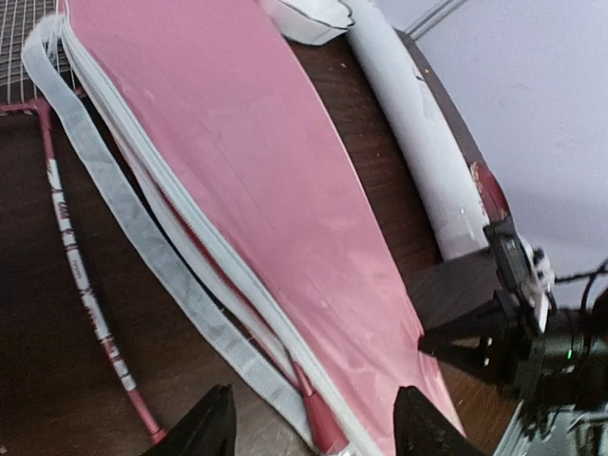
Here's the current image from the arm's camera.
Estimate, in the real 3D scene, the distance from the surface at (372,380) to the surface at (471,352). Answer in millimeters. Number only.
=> 107
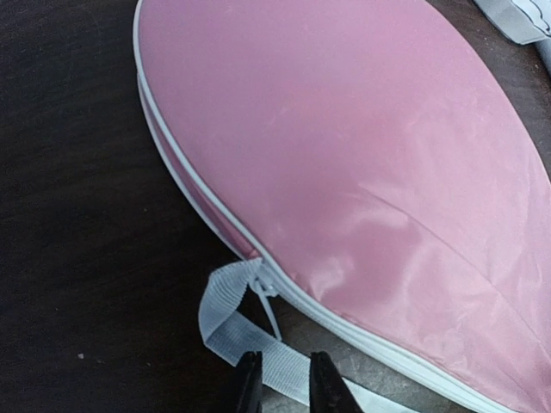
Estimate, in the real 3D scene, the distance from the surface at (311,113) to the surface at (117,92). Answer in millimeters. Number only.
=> 90
